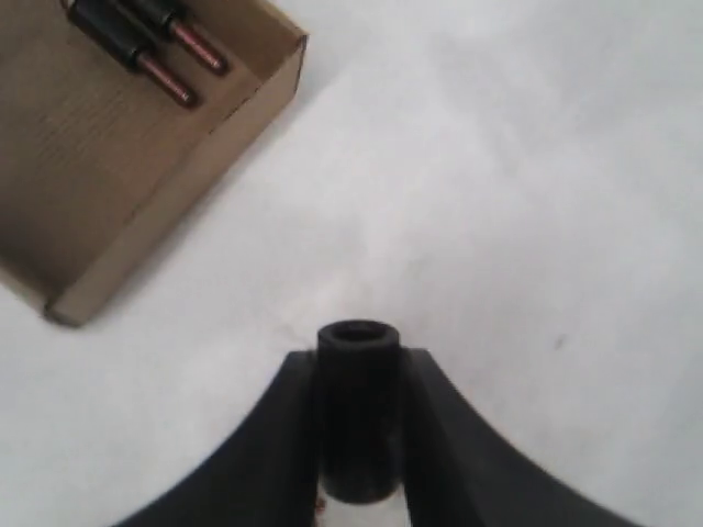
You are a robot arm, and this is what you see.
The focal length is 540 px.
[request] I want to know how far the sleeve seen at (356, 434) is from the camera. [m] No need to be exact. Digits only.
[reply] 0.10
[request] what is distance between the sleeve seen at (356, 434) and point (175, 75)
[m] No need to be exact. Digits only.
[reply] 0.17
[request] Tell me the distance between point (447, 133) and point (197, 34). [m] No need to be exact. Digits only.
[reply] 0.11
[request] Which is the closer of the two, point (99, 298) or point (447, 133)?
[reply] point (99, 298)
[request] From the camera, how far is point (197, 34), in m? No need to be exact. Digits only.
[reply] 0.23
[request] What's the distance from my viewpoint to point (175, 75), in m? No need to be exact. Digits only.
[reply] 0.22
